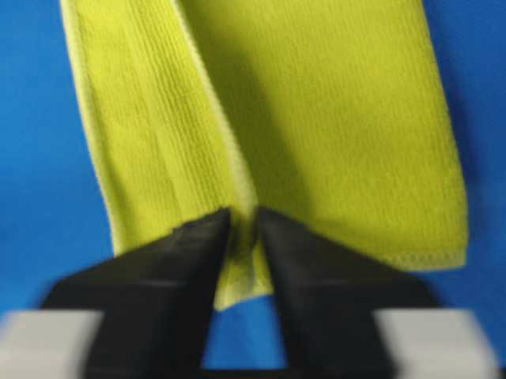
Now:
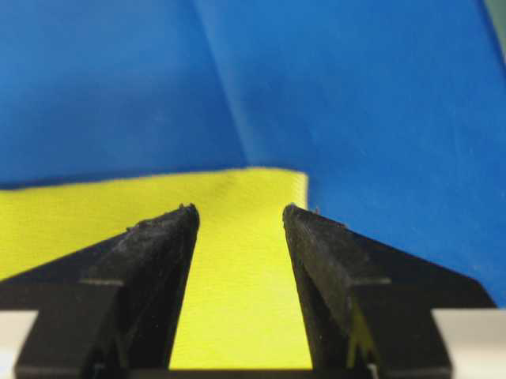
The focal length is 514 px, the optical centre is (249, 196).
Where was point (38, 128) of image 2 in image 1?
out of view
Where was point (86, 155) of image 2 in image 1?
out of view
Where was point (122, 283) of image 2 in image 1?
on the gripper
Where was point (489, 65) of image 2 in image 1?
out of view
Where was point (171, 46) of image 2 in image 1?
out of view
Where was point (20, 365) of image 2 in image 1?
on the gripper
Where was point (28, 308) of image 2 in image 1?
on the gripper
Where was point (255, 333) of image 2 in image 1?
out of view
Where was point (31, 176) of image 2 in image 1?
out of view
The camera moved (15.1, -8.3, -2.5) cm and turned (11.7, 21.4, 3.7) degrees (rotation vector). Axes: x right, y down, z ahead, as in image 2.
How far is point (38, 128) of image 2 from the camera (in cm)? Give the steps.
Match in image 1: out of view, so can't triangulate
Depth: about 28.4 cm
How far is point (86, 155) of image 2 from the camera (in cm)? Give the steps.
Match in image 1: out of view, so can't triangulate
Depth: about 28.4 cm
